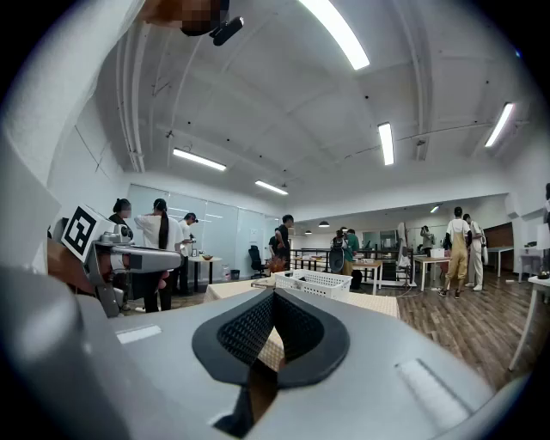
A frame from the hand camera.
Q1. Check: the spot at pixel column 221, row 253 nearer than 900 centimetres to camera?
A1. yes

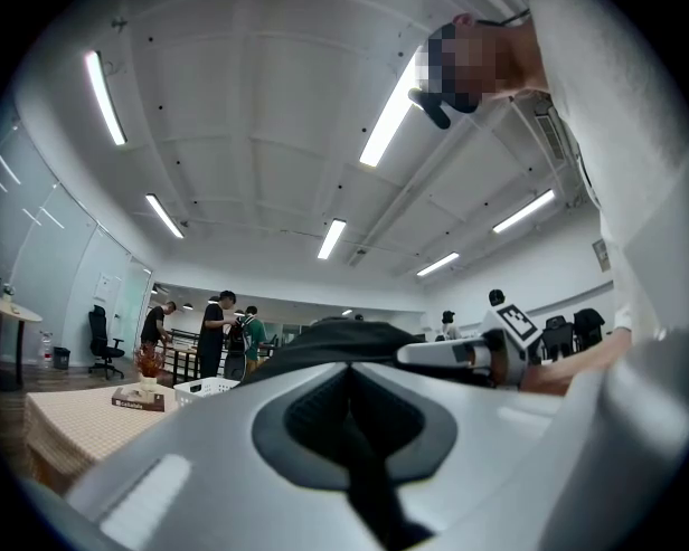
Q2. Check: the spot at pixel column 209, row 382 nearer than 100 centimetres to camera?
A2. yes

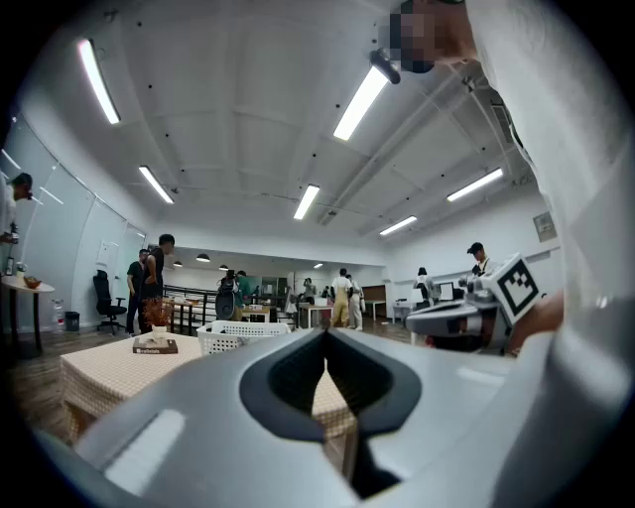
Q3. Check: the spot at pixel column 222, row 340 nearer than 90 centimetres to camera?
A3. yes

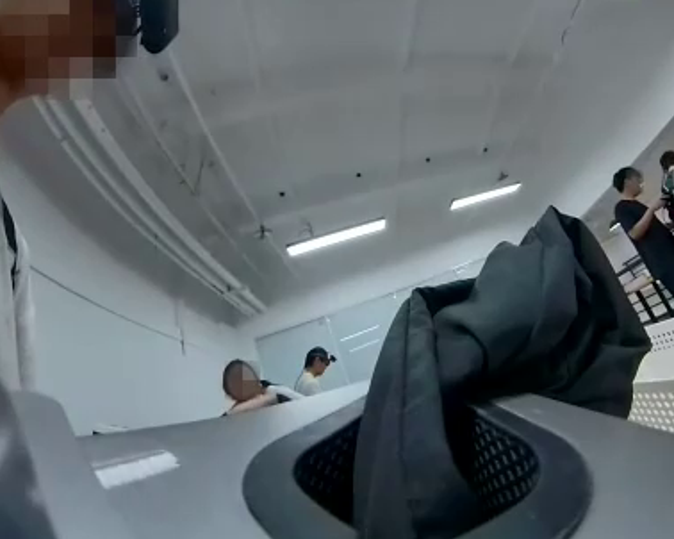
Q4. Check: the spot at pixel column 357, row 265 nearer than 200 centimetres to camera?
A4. no

